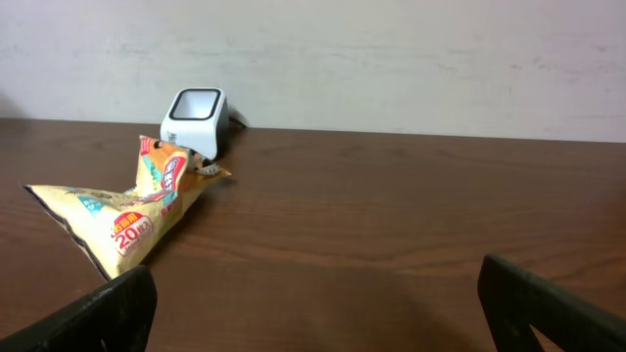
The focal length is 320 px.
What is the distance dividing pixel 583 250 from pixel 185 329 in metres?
0.406

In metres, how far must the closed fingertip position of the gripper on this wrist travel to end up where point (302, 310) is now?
0.201

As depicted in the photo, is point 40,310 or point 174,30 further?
point 174,30

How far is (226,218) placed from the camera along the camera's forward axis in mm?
386

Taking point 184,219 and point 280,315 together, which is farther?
point 184,219

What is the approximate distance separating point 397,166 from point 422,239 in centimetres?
16.1

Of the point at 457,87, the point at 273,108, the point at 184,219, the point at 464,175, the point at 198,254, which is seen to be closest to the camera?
the point at 198,254

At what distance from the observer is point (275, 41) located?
0.538 m

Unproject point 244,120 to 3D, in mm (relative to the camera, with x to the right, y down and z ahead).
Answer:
(-129, -105, 621)

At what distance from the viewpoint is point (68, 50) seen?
58.6cm

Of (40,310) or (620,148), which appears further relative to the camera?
(620,148)

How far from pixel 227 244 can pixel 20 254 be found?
0.218 meters

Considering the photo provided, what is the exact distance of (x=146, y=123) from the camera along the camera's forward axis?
2.124ft

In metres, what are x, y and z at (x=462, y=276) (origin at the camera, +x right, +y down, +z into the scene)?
(0.148, 0.099, 0.308)

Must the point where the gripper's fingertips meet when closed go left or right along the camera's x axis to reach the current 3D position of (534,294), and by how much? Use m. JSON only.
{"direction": "right", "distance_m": 0.051}

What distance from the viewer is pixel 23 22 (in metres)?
0.570

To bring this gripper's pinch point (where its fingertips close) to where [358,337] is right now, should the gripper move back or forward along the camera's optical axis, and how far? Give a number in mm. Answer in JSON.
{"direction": "forward", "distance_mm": 161}

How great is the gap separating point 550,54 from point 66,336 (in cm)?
65.4

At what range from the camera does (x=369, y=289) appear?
296 millimetres

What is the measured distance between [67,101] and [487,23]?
790mm

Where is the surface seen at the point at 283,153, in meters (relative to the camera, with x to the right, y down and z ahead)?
(-0.045, -0.036, 0.532)

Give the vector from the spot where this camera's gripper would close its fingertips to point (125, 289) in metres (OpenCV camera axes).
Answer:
(-0.046, -0.006, -0.015)

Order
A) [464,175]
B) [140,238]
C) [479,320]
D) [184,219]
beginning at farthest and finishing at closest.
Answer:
[464,175] → [184,219] → [140,238] → [479,320]

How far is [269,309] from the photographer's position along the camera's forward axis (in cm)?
27.8

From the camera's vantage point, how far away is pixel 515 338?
0.264ft

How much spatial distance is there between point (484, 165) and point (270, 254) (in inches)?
14.37

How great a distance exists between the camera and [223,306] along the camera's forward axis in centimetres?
28.1
